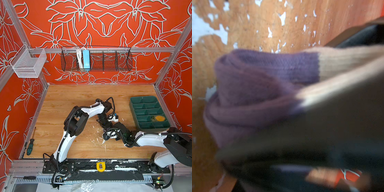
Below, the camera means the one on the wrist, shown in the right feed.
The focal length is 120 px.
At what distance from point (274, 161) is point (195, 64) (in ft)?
0.193

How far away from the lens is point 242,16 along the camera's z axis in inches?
2.65

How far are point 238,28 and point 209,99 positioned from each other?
0.044m

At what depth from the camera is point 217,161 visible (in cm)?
7.2

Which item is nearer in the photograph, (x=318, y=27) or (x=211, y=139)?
(x=211, y=139)

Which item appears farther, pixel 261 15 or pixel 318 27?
pixel 318 27

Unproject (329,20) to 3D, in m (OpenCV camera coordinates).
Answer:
(0.053, -0.094, 0.165)

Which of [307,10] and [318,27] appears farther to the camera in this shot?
[318,27]

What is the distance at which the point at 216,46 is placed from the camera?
5.9 cm

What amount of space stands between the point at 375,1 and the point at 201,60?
0.486 meters

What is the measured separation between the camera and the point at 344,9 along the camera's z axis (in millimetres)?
198

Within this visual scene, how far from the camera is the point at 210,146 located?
67mm

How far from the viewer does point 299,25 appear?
115 millimetres

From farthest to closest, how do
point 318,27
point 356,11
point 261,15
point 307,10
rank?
point 356,11, point 318,27, point 307,10, point 261,15

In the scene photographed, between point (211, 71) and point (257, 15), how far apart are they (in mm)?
47

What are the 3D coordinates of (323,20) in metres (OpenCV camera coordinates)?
(0.043, -0.088, 0.153)

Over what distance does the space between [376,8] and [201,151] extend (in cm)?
54.6

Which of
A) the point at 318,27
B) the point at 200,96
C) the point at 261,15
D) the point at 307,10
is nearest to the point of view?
the point at 200,96

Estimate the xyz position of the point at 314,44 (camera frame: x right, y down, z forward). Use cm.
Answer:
(3.0, -5.9, 14.6)

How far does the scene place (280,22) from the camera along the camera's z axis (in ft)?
0.310

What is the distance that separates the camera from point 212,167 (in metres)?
0.071

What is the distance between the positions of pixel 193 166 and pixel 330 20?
0.205 m

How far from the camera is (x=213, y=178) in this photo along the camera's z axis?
0.240 feet
